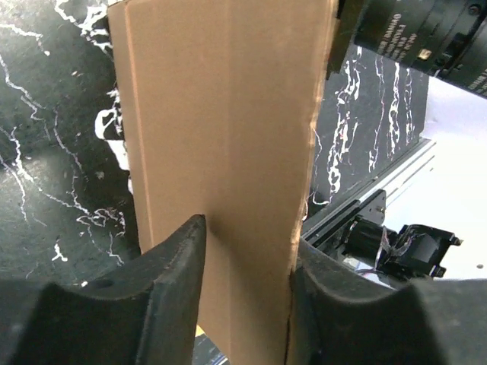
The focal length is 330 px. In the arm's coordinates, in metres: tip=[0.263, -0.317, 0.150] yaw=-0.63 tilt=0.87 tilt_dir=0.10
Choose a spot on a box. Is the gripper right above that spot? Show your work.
Box: pixel (220, 60)
Spot straight below the gripper: (142, 176)
Error right in the picture ≈ -0.013 m (as if seen from straight overhead; perspective puts the point's pixel right of the landing spot)
Error up in the picture ≈ 0.070 m
Picture right, in the arm's axes = (cos(yaw), sin(yaw)) = (cos(-0.63), sin(-0.63)) = (0.808, -0.589)
Picture up, in the arm's axes = (-sin(yaw), cos(yaw)) = (0.589, 0.808)
Move = error right × picture right + error up × picture up = -0.013 × (0.808, -0.589) + 0.070 × (0.589, 0.808) = (0.031, 0.064) m
Target = tip + move = (0.263, -0.317) + (0.031, 0.064) = (0.294, -0.253) m
Distance to move = √(0.031² + 0.064²) = 0.071 m
Lined up (within 0.02 m)? 0.071 ≥ 0.02, so no
